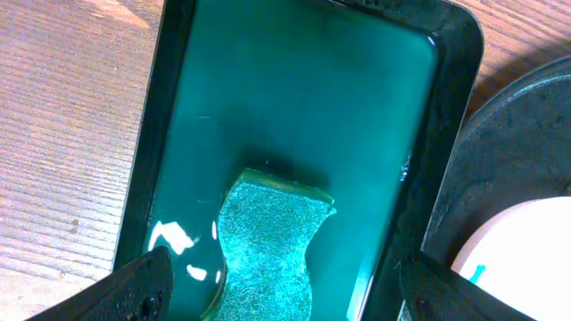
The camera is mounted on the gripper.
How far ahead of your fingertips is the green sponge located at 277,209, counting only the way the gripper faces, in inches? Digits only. 3.3
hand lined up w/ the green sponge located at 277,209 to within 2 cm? no
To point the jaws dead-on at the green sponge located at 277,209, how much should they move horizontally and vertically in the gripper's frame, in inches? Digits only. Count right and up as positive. (-0.2, -1.5)
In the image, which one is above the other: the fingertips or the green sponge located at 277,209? the green sponge located at 277,209
